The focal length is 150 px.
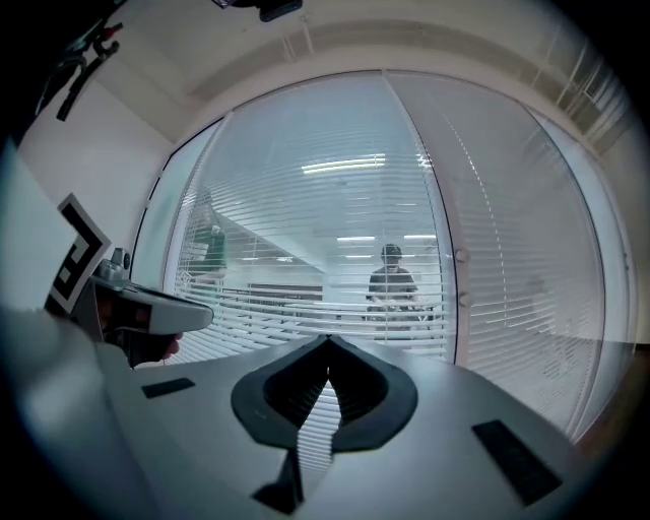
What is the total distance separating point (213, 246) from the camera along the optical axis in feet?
1.542

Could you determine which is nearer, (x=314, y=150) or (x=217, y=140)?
(x=314, y=150)

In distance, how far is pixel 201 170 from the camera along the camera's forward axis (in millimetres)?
599

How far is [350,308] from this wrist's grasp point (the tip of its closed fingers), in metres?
0.236

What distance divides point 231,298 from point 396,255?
1.547ft

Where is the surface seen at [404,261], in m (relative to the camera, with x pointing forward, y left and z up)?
(0.319, -0.176, -0.006)

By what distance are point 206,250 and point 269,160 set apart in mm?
399

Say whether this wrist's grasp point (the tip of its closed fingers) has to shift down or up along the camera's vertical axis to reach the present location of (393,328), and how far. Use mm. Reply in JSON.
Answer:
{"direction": "down", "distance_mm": 95}

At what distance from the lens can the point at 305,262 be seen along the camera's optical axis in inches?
14.66

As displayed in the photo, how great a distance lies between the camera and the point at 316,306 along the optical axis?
1.140 ft

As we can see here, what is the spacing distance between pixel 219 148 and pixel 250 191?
0.477 metres

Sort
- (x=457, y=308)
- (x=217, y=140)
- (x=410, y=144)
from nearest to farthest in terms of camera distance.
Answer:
(x=457, y=308)
(x=410, y=144)
(x=217, y=140)

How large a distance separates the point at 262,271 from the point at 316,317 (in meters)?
0.192

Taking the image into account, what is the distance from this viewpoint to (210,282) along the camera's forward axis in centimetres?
44.6

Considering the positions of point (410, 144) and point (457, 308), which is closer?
point (457, 308)

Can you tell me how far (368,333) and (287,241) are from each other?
0.975ft

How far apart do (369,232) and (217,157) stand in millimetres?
812

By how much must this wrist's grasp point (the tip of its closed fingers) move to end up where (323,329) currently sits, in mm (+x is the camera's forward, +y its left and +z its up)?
(225, -2, -109)

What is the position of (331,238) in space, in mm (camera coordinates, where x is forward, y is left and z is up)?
(368, -14, 50)

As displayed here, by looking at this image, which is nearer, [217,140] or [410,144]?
[410,144]

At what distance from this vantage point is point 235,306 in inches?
15.91

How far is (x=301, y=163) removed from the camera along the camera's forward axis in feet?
1.459

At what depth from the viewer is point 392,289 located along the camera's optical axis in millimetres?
312

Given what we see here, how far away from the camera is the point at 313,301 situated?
13.84 inches

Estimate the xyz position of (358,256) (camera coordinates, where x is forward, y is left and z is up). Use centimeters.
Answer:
(34.4, -7.4, 0.6)

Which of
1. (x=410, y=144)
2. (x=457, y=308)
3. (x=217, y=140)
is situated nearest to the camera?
(x=457, y=308)

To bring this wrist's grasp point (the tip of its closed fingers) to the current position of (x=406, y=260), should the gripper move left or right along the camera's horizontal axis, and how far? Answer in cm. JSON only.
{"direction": "right", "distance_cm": 18.8}
